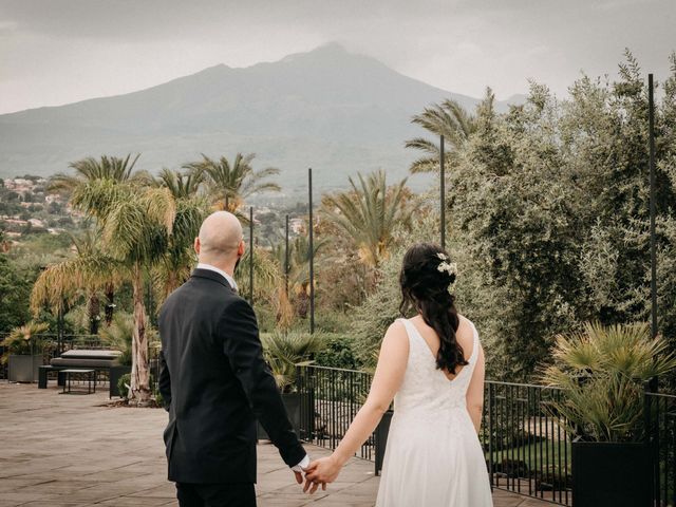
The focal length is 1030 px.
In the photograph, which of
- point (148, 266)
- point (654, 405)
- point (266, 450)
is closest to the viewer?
point (654, 405)

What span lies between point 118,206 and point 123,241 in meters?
0.71

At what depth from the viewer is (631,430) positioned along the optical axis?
8.32 m

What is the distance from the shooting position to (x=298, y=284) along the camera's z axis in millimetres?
42062

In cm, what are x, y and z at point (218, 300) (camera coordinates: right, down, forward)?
(-49, 19, 420)

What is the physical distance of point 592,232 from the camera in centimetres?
1703

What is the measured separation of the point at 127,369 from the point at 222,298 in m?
20.6

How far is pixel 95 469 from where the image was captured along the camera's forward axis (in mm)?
11742

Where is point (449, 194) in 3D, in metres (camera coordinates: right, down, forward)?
(2.12, -1.11, 19.53)

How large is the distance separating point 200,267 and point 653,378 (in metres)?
5.84

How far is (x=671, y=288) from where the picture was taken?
15266mm

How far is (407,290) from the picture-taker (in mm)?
4254

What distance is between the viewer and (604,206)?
17484 mm

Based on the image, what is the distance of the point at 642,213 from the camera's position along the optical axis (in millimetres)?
16797

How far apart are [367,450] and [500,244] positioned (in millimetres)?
5737

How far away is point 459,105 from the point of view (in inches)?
1214

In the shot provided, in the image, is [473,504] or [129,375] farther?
[129,375]

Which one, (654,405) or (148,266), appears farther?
(148,266)

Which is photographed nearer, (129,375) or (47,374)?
(129,375)

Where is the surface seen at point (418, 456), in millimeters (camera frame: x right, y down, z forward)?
(345, 868, 4391)

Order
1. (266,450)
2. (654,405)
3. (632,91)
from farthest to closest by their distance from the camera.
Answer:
(632,91) > (266,450) > (654,405)

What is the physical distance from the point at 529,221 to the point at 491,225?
67cm

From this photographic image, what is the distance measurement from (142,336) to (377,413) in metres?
17.7
